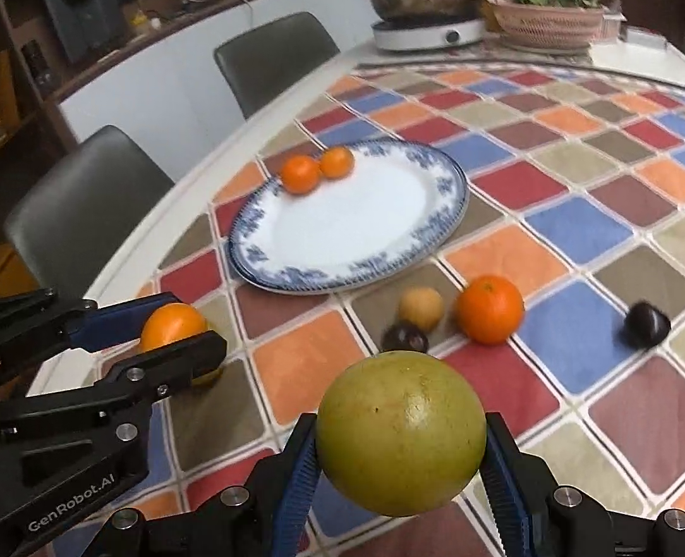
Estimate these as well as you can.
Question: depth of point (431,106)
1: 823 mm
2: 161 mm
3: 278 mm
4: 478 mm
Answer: 4

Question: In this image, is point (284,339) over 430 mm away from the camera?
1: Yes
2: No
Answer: 2

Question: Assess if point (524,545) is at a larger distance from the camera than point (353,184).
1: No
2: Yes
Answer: 1

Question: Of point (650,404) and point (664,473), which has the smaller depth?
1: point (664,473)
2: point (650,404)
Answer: 1

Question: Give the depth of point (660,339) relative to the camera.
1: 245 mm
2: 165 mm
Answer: 2

